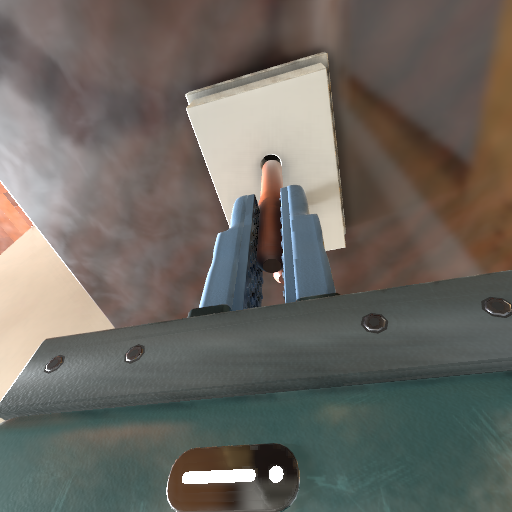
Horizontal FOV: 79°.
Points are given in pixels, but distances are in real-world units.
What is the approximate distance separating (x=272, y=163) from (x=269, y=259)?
0.284 feet

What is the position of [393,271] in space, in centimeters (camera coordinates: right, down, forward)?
(12.6, 1.4, 28.3)

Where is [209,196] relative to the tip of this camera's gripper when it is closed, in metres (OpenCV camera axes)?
(-0.045, -0.024, 0.093)

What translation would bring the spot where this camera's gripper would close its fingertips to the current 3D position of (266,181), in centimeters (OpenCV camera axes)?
(-0.2, -1.6, 1.2)

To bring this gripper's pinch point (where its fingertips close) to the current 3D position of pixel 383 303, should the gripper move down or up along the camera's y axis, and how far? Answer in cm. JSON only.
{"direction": "down", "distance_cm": 3.3}

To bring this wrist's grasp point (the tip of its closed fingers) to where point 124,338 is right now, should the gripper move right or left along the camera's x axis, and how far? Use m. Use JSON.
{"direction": "left", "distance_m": 0.039}

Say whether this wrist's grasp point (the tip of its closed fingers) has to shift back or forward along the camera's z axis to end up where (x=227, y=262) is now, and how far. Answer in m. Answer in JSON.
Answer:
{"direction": "back", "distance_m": 0.044}

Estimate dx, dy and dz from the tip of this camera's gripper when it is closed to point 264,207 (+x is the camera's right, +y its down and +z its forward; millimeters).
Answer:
(-4, 1, -9)

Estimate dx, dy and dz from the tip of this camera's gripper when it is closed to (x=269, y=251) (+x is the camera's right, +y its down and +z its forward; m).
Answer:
(-0.003, 0.022, -0.036)

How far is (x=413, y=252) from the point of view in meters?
0.269

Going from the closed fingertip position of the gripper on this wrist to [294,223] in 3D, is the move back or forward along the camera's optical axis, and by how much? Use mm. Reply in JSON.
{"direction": "back", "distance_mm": 36}

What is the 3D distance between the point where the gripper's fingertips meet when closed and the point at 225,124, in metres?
0.067

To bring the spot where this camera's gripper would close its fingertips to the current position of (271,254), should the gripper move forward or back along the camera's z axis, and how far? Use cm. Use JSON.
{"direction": "back", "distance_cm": 3.6}

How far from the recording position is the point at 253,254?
114mm

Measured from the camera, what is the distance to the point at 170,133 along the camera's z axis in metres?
0.215

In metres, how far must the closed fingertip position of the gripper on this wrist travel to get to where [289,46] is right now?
0.105

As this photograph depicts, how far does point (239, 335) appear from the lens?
0.064m

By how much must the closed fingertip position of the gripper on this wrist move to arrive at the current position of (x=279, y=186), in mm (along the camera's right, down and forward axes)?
(4, -13, 8)
